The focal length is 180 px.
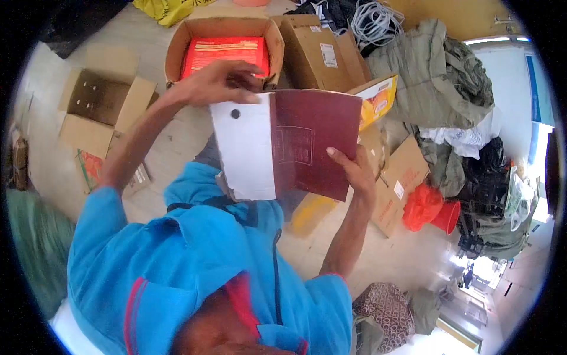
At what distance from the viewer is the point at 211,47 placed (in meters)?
0.49

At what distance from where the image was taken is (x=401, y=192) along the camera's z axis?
1.00 meters

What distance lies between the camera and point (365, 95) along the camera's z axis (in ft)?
1.84

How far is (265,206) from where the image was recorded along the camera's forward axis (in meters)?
0.49

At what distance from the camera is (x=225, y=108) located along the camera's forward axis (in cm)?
30.5

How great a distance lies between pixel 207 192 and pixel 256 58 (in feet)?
1.54

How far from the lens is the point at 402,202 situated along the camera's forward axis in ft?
3.27

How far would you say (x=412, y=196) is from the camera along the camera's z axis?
39.33 inches

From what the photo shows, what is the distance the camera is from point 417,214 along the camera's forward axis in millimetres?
1007

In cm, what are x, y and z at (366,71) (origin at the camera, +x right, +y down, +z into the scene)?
(38.0, -46.2, 66.5)

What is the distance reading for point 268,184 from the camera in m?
0.40

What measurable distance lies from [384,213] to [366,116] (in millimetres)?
628

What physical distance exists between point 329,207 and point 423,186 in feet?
2.61

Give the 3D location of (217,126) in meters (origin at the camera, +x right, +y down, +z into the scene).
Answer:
(-0.123, -0.089, 0.322)

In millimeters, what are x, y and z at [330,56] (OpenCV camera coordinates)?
(223, -545, 701)

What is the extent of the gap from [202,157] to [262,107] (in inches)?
9.64
